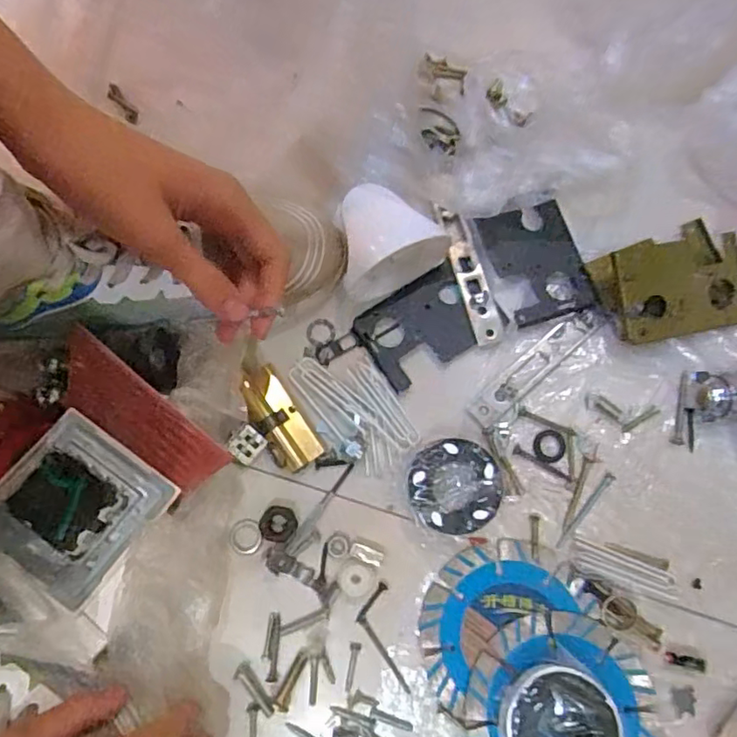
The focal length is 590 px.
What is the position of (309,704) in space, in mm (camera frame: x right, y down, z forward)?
(-35, 200, 353)

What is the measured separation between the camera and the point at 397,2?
1.090 ft

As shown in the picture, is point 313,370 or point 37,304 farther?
point 313,370

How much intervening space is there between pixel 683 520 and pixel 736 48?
0.33 meters

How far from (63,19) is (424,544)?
18.81 inches

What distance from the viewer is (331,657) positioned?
14.13 inches

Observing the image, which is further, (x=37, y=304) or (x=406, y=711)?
(x=406, y=711)

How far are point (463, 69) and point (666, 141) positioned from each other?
0.15 metres

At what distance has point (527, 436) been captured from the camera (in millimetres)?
384

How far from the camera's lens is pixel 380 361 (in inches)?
15.53

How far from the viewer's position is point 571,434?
384 mm

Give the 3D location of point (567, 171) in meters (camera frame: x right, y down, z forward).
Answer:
(0.123, -0.122, 0.365)

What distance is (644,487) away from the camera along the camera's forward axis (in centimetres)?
37.5

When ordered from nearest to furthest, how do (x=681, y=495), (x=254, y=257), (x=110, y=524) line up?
(x=254, y=257), (x=110, y=524), (x=681, y=495)

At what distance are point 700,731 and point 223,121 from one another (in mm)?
458

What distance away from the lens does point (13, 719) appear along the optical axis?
0.955ft

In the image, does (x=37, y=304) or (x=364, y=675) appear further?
(x=364, y=675)

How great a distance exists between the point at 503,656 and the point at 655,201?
1.064ft

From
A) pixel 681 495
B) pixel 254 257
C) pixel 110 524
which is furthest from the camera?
pixel 681 495

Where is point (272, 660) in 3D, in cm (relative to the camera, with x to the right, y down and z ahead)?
(-5.8, 17.7, 35.8)

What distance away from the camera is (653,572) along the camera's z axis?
0.37 meters

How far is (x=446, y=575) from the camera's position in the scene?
0.37 m

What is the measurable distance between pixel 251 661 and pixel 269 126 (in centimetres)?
32.6
